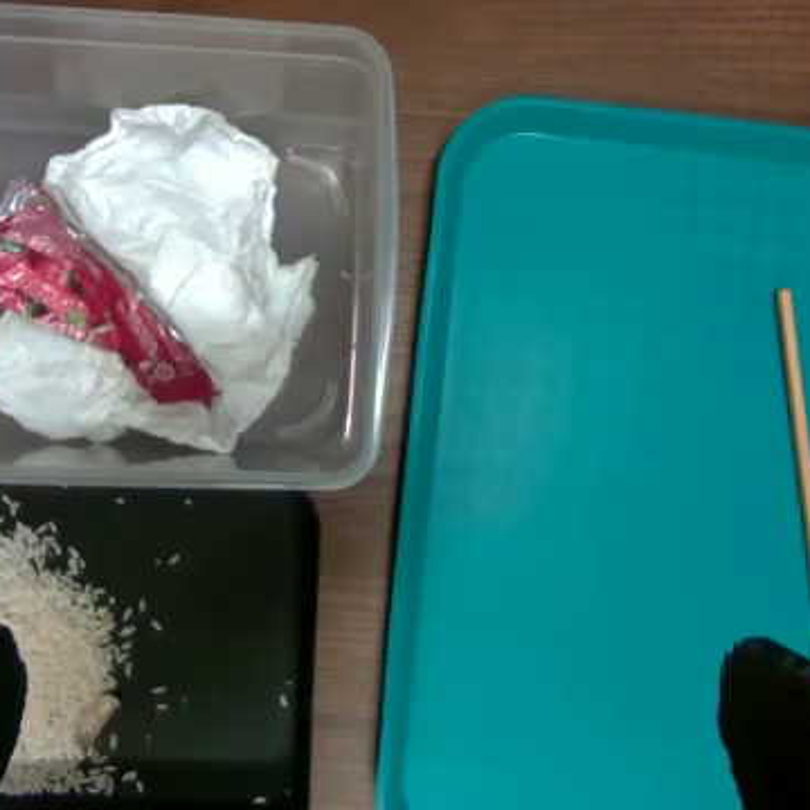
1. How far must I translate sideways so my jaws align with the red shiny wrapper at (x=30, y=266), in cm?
Roughly 16 centimetres to the left for the red shiny wrapper at (x=30, y=266).
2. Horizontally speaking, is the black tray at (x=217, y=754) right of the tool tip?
Nope
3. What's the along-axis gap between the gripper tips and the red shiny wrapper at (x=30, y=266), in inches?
The red shiny wrapper at (x=30, y=266) is 11 inches ahead.
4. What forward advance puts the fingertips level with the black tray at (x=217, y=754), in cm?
Looks like 19 centimetres.
